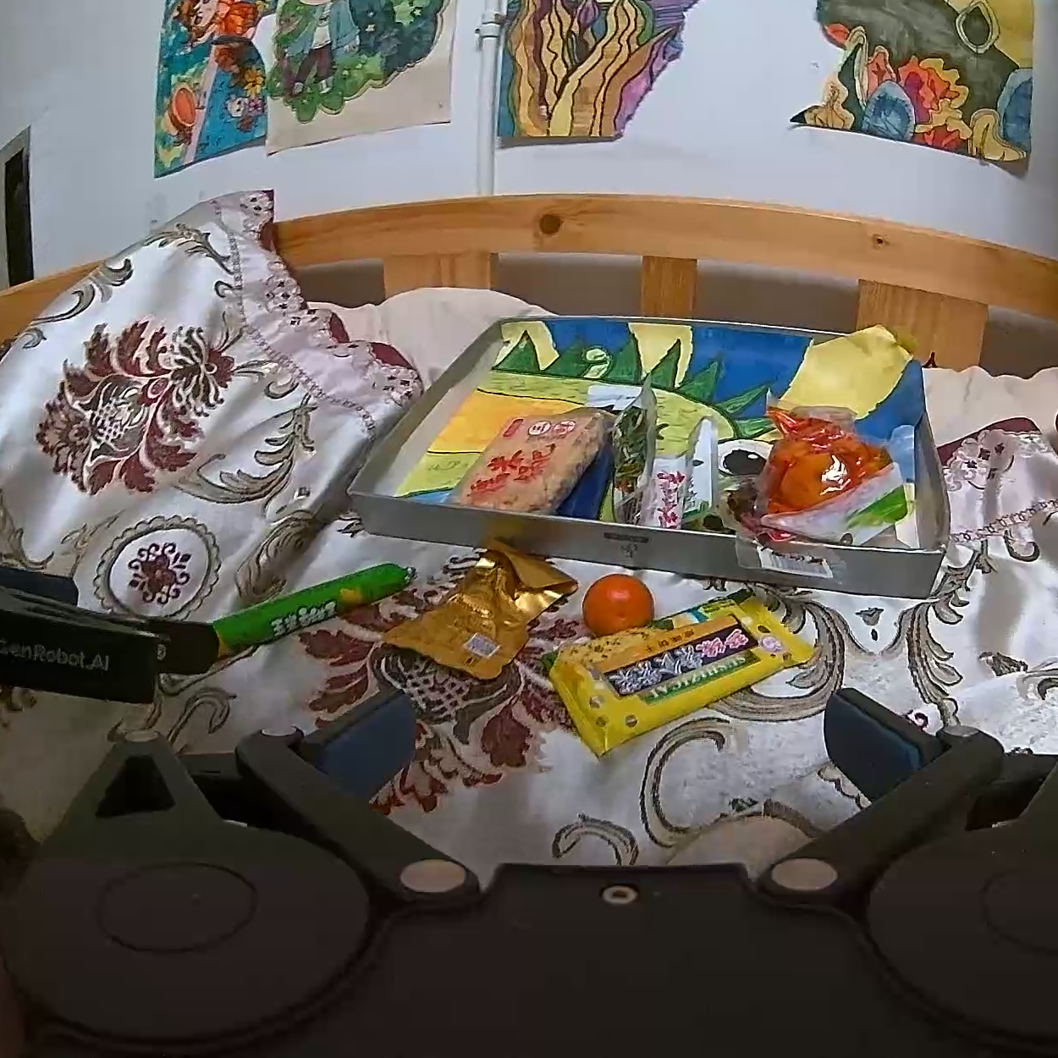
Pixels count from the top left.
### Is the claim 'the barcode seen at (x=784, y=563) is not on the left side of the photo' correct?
yes

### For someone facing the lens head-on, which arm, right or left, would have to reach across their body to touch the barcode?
right

